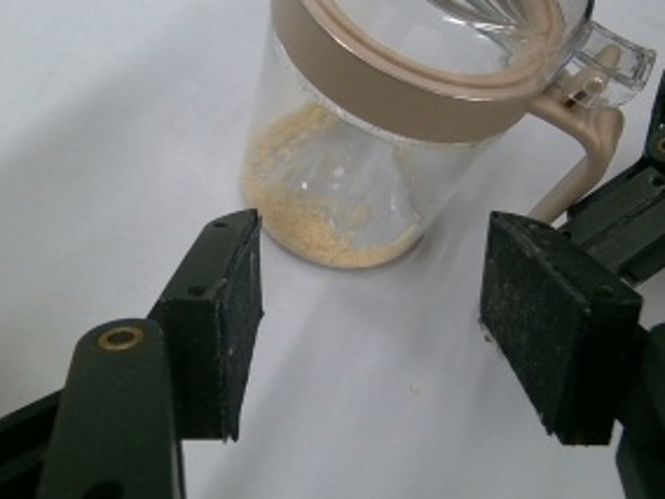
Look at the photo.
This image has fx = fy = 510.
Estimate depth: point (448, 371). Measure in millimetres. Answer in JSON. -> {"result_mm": 189}
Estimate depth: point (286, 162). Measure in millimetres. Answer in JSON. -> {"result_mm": 167}
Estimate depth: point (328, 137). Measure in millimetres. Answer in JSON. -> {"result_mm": 149}
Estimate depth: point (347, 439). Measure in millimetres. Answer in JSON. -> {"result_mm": 168}
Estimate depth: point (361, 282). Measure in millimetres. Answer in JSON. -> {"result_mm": 196}
